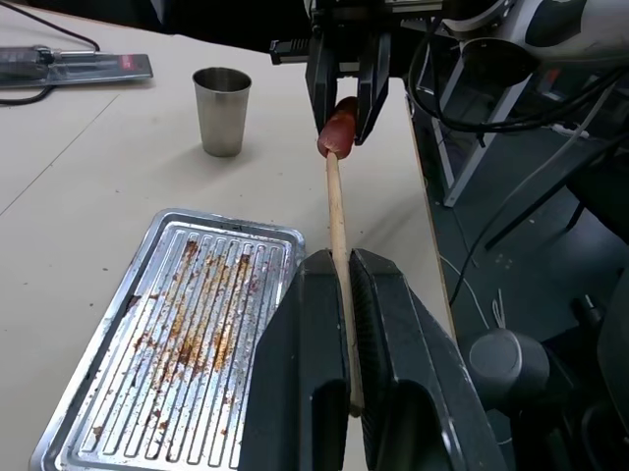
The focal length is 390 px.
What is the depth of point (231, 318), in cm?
30.6
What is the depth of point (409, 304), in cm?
7.1
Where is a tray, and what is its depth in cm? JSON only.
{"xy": [108, 392], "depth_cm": 24.7}
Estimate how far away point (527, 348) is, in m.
0.436
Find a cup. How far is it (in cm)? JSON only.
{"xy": [220, 111], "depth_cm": 40.9}
